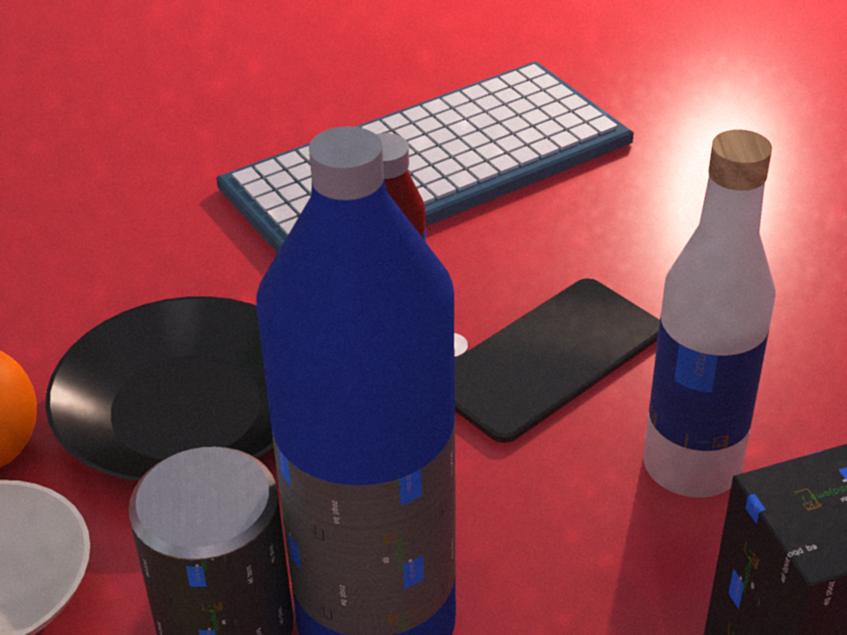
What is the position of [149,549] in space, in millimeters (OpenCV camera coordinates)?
(-133, 112, 686)

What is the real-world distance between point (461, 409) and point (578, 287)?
0.143m

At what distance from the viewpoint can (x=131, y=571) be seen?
808mm

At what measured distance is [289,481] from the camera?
66.9 centimetres

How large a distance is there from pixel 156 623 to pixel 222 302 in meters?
0.269

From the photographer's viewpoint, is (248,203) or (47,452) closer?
(47,452)

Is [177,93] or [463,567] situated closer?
[463,567]

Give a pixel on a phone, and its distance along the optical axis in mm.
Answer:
[549,358], 923 mm

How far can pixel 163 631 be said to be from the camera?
2.407ft

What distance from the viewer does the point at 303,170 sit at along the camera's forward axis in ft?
3.521

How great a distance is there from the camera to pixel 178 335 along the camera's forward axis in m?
0.943

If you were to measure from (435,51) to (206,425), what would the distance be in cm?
48.1

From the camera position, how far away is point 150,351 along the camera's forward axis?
936 mm

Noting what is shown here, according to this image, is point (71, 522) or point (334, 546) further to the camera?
point (71, 522)

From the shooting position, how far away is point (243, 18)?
1.284 meters

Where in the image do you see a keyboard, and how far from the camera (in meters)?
(452, 149), 1.091 meters

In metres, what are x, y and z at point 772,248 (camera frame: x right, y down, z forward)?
(0.251, -0.050, 1.019)

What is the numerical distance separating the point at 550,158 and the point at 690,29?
10.14 inches

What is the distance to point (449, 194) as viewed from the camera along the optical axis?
105.1cm
